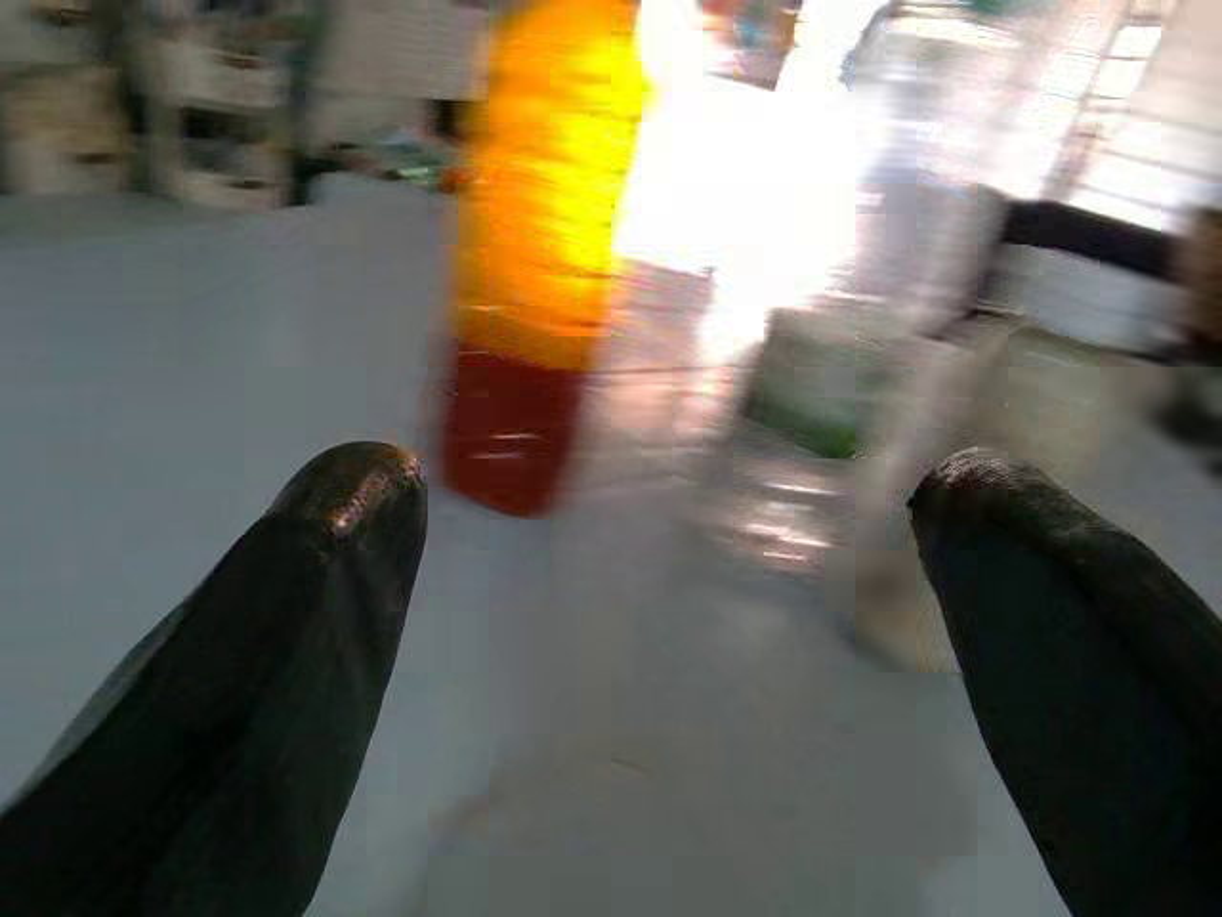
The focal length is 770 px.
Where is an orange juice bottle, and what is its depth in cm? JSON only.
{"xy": [554, 142], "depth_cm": 20.5}
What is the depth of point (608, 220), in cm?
21.4
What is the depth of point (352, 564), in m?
0.073
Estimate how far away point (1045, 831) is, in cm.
7.7
